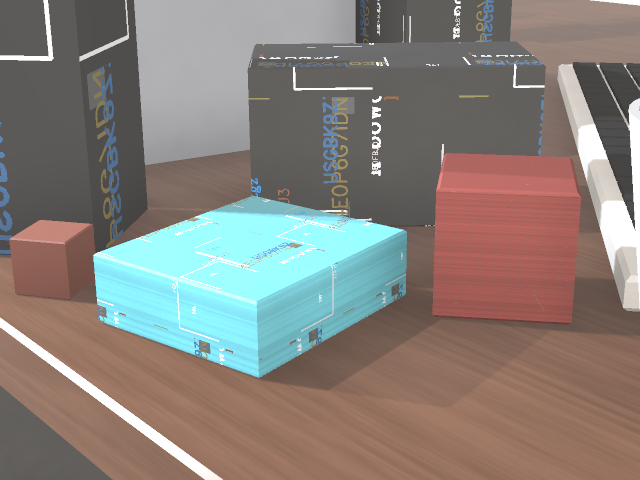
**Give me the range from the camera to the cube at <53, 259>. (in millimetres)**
Roughly 395 mm.

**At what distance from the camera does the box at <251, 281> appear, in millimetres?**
The depth is 344 mm.

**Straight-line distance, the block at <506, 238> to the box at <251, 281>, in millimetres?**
Somewhere around 91 mm.

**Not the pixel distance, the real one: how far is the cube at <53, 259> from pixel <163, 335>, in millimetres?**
roughly 64 mm

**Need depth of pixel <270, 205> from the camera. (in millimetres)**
Roughly 420 mm from the viewpoint.

